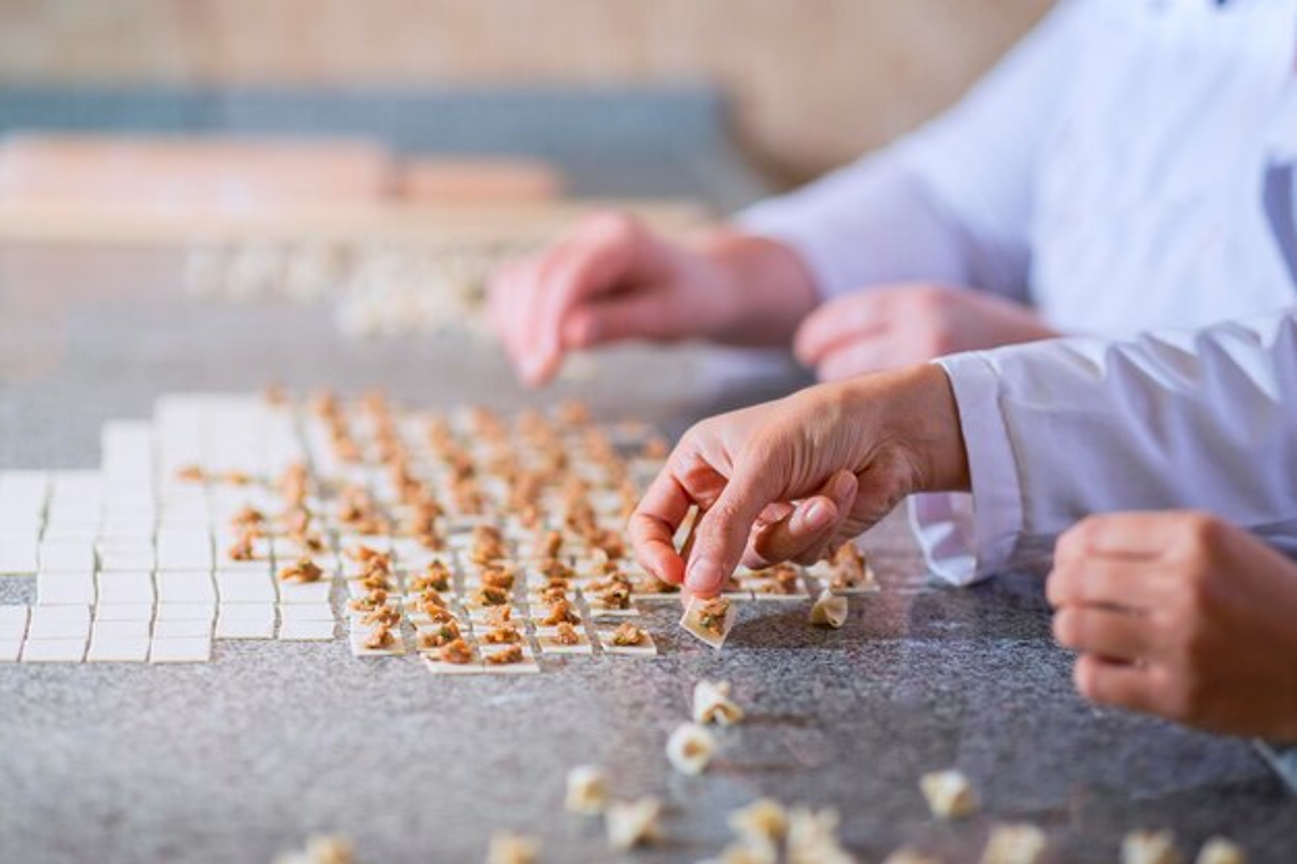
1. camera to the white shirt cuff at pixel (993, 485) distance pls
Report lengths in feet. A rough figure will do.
5
